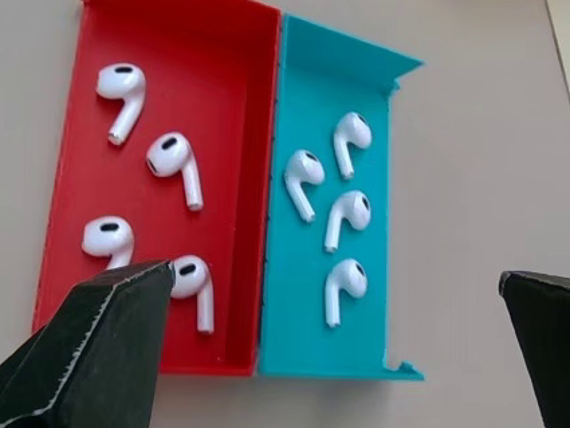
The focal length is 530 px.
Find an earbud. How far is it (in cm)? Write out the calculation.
Location: (118, 81)
Opposite edges: (121, 63), (121, 144)
Size in pixels = 144 - 63 = 81 px
Real size: about 3.1 cm
Depth = focal length * real size / size in pixels = 530 * 3.1 / 81 = 20.3 cm
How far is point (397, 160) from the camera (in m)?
0.269
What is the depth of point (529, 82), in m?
0.328
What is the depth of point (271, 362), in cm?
22.1
